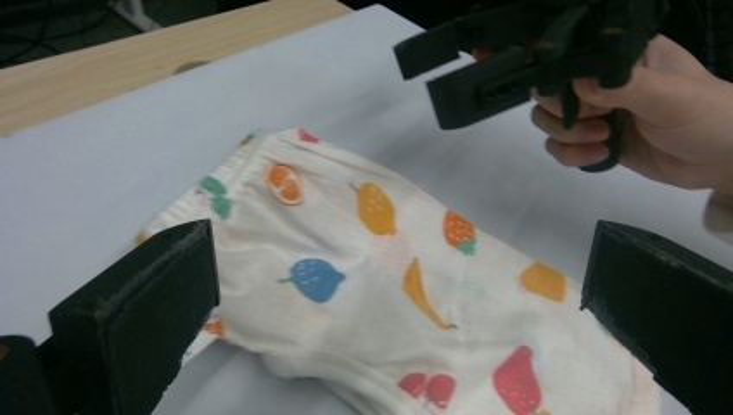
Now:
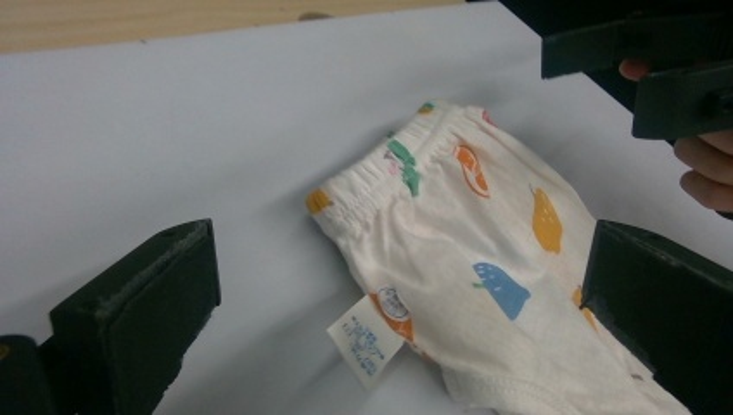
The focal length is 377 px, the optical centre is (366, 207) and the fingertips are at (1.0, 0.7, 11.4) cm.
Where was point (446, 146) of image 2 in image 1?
[258, 169]
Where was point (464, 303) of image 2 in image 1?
[267, 298]
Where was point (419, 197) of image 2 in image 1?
[230, 219]
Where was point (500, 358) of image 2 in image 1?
[289, 336]
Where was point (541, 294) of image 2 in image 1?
[358, 275]
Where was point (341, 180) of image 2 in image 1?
[155, 222]
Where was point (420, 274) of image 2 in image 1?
[229, 281]
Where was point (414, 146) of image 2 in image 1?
[227, 176]
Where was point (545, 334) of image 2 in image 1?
[352, 309]
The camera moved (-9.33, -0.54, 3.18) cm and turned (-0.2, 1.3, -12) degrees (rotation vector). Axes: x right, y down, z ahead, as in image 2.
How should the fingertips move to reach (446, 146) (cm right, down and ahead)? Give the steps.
Same point in image 1: (258, 169)
Lens distortion: small
Without the rotation = (258, 169) rotated by (0.2, -1.3, 12) degrees = (259, 145)
Shift in x = 259 - 446 = -187 px
Pixels from centre = 259 - 366 = -107 px
Depth = (focal length × move right - pixels from centre × move ahead) / shift = (377 × (-9.33) - (-107) × 3.18) / (-187) = (-3517.41 - (-340.26)) / (-187) = -3177.15 / (-187) = 17.0 cm
Right of the camera = (x - centre x) × depth / focal length = (446 - 366) × 17.0 / 377 = 3.6 cm
Down from the camera = (y - centre y) × depth / focal length = (146 - 207) × 17.0 / 377 = -2.8 cm
Offset = (right, down, depth) - fingertips = (3.6, -2.8, 17.0) - (1.0, 0.7, 11.4) = (2.6, -3.5, 5.6) cm
Would closing now pinch that exact spot? no
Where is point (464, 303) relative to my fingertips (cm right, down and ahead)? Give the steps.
Same point in image 1: (267, 298)
Lens distortion: small
Without the rotation = (267, 298) rotated by (0.2, -1.3, 12) degrees = (241, 274)
Shift in x = 241 - 464 = -223 px
Pixels from centre = 241 - 366 = -125 px
Depth = (focal length × move right - pixels from centre × move ahead) / shift = (377 × (-9.33) - (-125) × 3.18) / (-223) = (-3517.41 - (-397.5)) / (-223) = -3119.91 / (-223) = 14.0 cm
Right of the camera = (x - centre x) × depth / focal length = (464 - 366) × 14.0 / 377 = 3.6 cm
Down from the camera = (y - centre y) × depth / focal length = (303 - 207) × 14.0 / 377 = 3.6 cm
Offset = (right, down, depth) - fingertips = (3.6, 3.6, 14.0) - (1.0, 0.7, 11.4) = (2.6, 2.9, 2.6) cm
Would closing now pinch that exact spot? no
